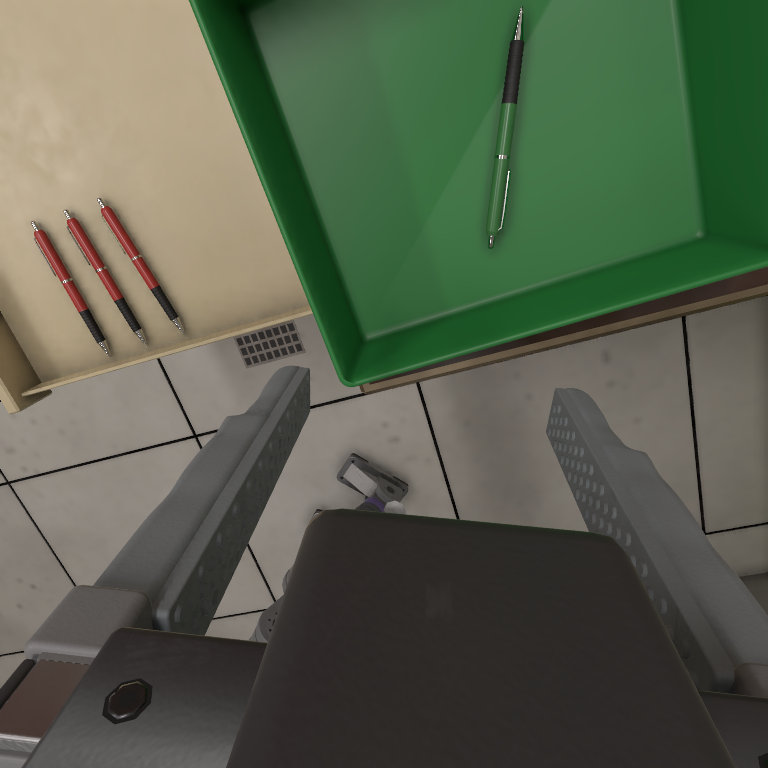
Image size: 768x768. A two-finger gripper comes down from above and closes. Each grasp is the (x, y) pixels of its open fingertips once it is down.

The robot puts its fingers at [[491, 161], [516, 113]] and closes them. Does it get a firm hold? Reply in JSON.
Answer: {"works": false, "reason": "too_narrow"}

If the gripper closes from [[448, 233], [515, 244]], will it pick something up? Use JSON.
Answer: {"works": false, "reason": "slips"}

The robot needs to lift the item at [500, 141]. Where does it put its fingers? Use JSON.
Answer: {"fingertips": [[479, 137], [528, 139]]}

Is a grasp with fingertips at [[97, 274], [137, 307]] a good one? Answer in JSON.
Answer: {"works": false, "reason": "slips"}

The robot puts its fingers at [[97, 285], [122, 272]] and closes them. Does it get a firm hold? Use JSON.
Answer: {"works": true}

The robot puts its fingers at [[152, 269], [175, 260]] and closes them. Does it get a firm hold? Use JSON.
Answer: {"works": false, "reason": "finger_hits_object"}

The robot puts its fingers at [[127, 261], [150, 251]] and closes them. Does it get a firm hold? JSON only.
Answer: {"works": true}

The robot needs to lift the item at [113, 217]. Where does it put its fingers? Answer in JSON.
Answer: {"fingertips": [[133, 275], [158, 260]]}

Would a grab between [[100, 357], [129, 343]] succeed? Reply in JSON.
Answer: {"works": false, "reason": "slips"}

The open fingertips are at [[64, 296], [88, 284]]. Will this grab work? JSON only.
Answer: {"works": true}

